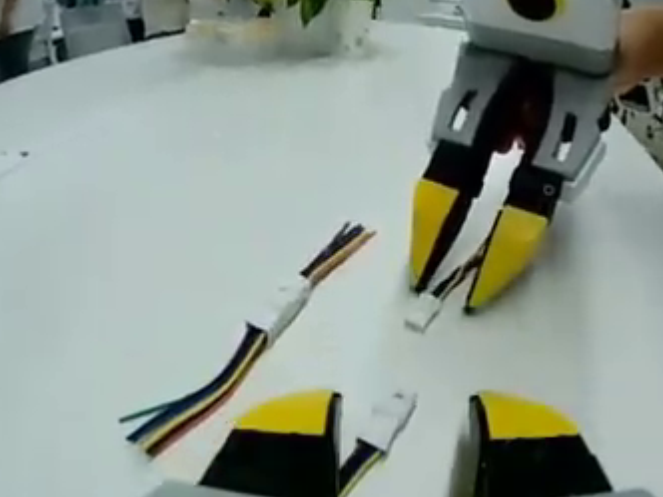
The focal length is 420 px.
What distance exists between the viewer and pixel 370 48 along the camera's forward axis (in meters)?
0.849

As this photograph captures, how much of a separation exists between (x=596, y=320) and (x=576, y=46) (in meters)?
0.129

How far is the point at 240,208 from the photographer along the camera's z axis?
253 millimetres

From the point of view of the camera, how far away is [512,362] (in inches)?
6.04

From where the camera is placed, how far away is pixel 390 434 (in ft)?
0.418

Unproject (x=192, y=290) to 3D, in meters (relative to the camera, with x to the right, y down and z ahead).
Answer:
(-0.065, 0.020, 0.190)

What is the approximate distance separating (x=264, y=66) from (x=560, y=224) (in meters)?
0.553

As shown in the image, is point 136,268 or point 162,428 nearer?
point 162,428

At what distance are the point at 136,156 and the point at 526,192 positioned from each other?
0.296 metres

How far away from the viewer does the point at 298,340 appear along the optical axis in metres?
0.167

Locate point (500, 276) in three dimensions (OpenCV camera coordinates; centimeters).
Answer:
(7.0, 1.3, 16.6)

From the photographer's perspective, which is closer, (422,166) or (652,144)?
(422,166)

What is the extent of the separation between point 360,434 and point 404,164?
22.8cm

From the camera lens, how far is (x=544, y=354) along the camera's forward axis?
155mm

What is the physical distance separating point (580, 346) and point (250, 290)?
149 millimetres

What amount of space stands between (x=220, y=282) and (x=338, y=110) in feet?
0.944

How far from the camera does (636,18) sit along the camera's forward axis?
0.189m

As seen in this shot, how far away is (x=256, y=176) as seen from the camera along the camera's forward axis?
291mm

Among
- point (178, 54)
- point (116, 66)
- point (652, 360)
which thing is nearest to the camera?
point (652, 360)

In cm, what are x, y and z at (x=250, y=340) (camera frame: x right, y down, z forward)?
(-3.1, 3.5, 15.6)

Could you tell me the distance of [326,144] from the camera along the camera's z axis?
34.5cm

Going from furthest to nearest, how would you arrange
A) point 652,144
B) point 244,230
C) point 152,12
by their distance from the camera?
point 652,144 > point 152,12 > point 244,230
